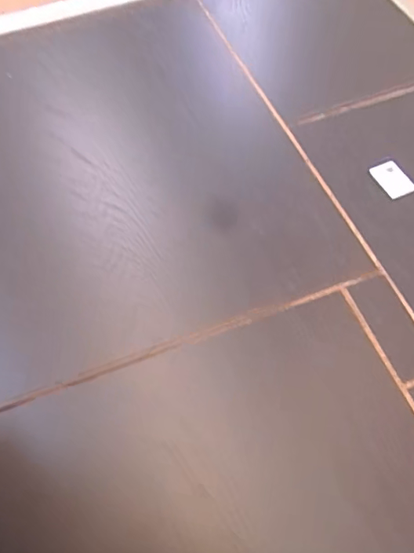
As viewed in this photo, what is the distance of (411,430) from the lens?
450 mm

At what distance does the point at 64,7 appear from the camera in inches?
39.36

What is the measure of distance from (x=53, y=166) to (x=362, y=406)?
1.827ft

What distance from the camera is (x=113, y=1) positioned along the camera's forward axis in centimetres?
101.3

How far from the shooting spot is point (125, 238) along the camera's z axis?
649mm

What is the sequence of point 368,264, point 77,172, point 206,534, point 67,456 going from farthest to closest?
point 77,172, point 368,264, point 67,456, point 206,534

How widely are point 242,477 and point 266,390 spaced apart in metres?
0.10

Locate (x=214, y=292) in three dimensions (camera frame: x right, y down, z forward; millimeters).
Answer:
(12, 25, 579)

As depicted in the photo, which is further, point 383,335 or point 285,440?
point 383,335

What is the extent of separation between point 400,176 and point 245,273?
282 millimetres

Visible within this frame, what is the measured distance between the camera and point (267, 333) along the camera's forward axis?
21.29 inches

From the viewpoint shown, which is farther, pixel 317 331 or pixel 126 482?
pixel 317 331

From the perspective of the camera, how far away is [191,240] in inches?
24.76

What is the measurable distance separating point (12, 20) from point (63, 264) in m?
0.57

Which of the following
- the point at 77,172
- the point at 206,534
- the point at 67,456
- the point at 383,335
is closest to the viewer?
the point at 206,534

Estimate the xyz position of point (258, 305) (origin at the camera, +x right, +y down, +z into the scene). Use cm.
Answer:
(6.5, 4.0, 55.9)

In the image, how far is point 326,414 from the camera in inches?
18.68

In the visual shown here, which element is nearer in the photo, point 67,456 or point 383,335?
point 67,456

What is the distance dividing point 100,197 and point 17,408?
31.6 centimetres

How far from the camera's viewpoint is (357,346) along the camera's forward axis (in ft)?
1.72

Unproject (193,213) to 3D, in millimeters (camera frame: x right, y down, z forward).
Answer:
(-15, -78, 664)

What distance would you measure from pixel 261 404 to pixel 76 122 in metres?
0.58

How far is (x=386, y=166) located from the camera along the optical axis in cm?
68.7
